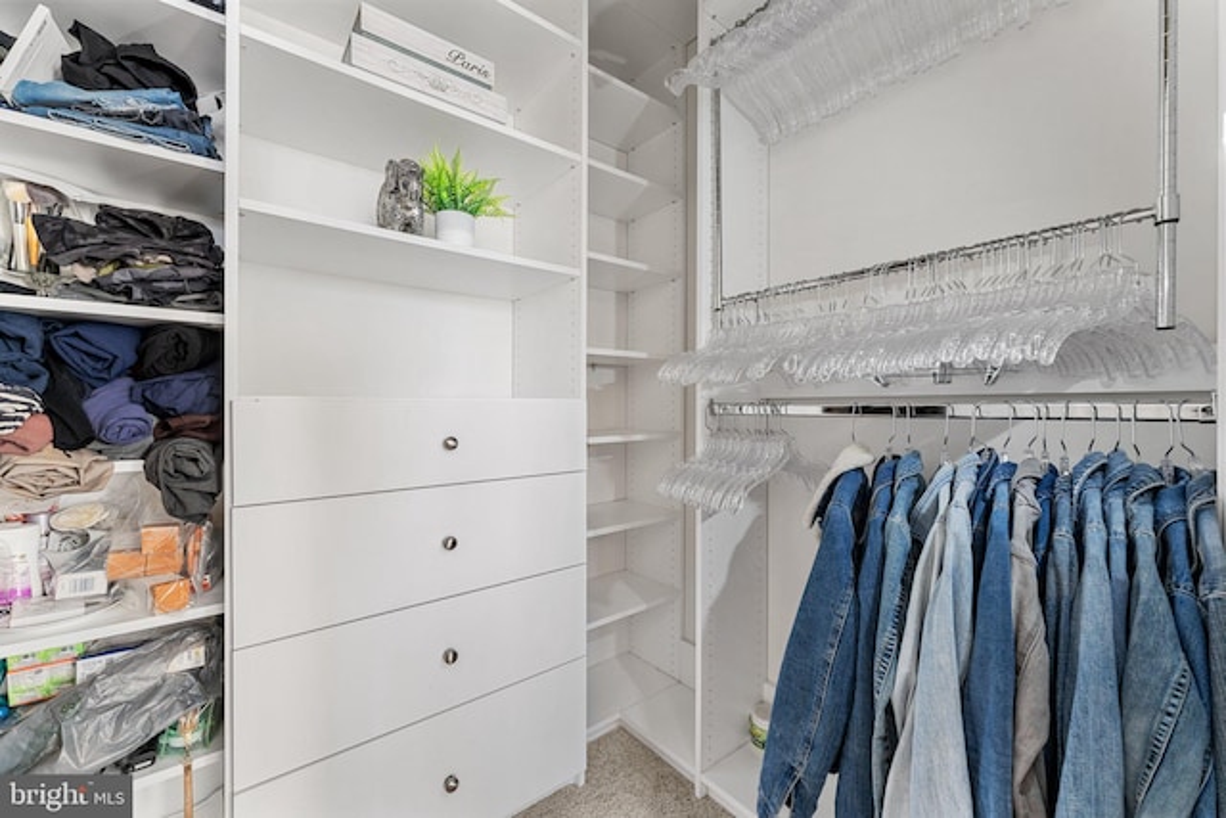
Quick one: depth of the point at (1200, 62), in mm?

836 millimetres.

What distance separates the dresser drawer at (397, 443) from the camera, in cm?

103.4 centimetres.

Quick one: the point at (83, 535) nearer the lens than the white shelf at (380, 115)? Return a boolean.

True

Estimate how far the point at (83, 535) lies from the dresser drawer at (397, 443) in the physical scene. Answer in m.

0.473 metres.

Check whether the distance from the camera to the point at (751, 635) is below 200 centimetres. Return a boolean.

True

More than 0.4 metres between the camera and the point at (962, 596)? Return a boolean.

True

